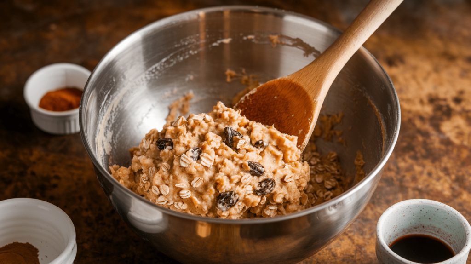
I'd like the distance from the camera to the dark liquid in cup at (421, 249). 52.5 cm
How far does the camera sit from the oatmeal cookie dough at (219, 168)? 50.4 cm
Does the point at (40, 23) or the point at (115, 161) sit farther from the camera? the point at (40, 23)
what is distance of the small white bowl at (52, 83) to the camera 66.8 cm
Please verify whether the lens is less than 35 cm from the point at (280, 49). no
Next, the distance between the dark liquid in cup at (421, 249) and the small white bowl at (52, 83). 38.5 cm
Would the point at (245, 106) be more than 100 cm from the camera in this shot? no
